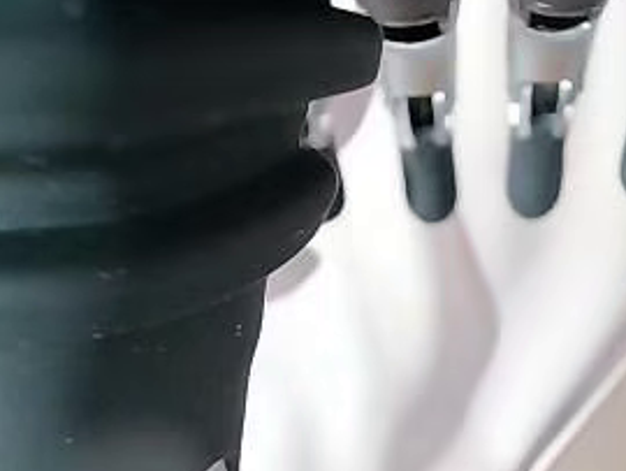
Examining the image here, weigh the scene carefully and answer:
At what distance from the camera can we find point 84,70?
52 mm

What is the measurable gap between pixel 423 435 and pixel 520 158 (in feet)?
0.655

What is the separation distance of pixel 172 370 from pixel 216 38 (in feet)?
0.096

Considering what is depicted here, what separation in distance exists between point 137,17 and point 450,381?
0.288 meters

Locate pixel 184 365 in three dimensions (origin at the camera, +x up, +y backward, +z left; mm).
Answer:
(-12, -69, 12)

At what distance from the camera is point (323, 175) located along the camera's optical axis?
0.240 ft

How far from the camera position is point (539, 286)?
31.6 centimetres

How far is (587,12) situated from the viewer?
0.125m

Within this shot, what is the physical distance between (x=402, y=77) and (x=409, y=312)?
0.586 ft

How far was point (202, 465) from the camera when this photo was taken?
0.075 meters

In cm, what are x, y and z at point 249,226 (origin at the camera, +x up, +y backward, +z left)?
(0.1, -6.5, 0.5)

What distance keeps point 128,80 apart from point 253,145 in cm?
1.4

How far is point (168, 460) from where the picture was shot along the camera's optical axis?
72 millimetres

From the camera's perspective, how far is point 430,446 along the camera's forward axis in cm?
32.8

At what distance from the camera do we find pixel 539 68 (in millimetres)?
140

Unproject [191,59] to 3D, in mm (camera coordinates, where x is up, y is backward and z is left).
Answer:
(11, -54, 8)

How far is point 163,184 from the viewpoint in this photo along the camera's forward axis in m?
0.060

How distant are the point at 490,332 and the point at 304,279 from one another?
86 mm
